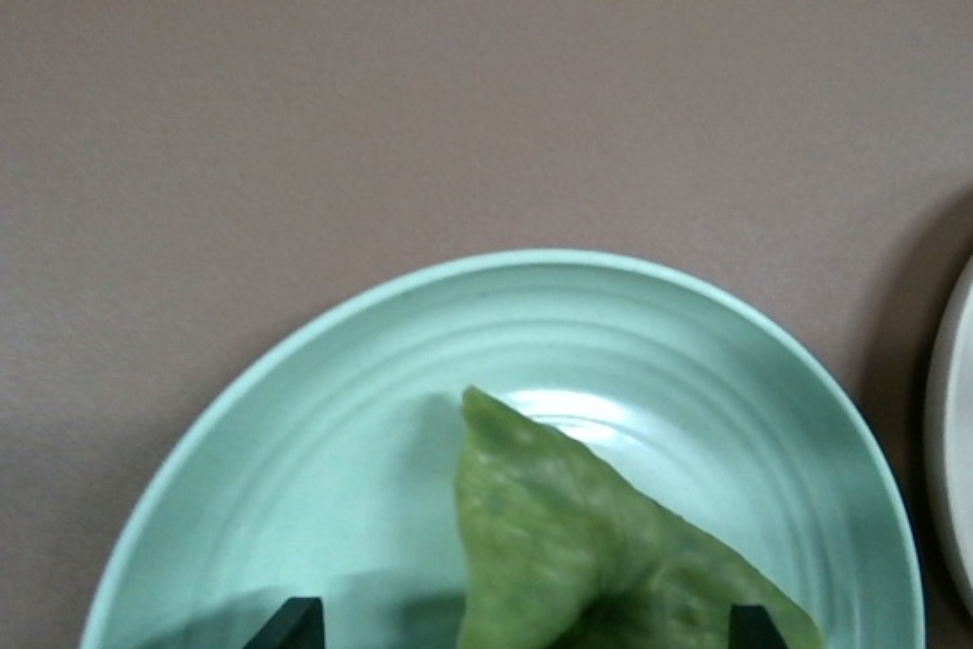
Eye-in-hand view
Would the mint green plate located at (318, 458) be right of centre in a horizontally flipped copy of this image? Yes.
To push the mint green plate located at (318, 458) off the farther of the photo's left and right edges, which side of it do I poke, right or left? Left.
